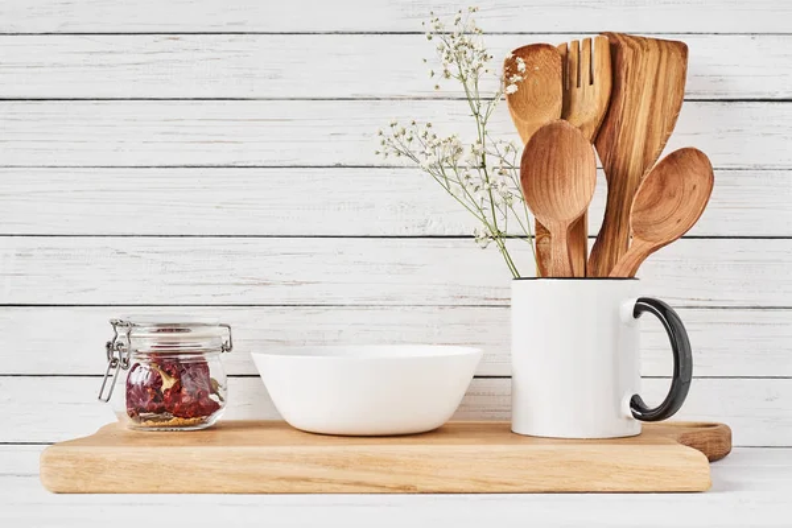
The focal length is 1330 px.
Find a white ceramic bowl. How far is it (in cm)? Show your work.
Pixel: (368, 387)
Edge pixels: (268, 390), (469, 382)
Span in pixels = sqrt((469 - 268)^2 + (390 - 382)^2) = 201 px
Physical span ≈ 12.1 cm
Distance = focal length * physical span / span in pixels = 1330 * 12.1 / 201 = 80.1 cm
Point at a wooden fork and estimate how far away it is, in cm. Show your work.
Pixel: (585, 115)
Edge pixels: (577, 276), (588, 38)
Span in pixels = sqrt((588 - 577)^2 + (276 - 38)^2) = 238 px
Physical span ≈ 15.7 cm
Distance = focal length * physical span / span in pixels = 1330 * 15.7 / 238 = 87.7 cm
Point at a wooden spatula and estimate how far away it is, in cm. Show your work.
Pixel: (635, 131)
Edge pixels: (601, 276), (656, 38)
Span in pixels = sqrt((656 - 601)^2 + (276 - 38)^2) = 244 px
Physical span ≈ 16.0 cm
Distance = focal length * physical span / span in pixels = 1330 * 16.0 / 244 = 87.2 cm
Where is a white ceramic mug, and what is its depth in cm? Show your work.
Pixel: (586, 358)
Edge pixels: (512, 328), (685, 396)
Span in pixels = sqrt((685 - 512)^2 + (396 - 328)^2) = 186 px
Physical span ≈ 11.3 cm
Distance = focal length * physical span / span in pixels = 1330 * 11.3 / 186 = 80.8 cm
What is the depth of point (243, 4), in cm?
92.5
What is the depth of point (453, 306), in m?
0.912
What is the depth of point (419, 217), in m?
0.916
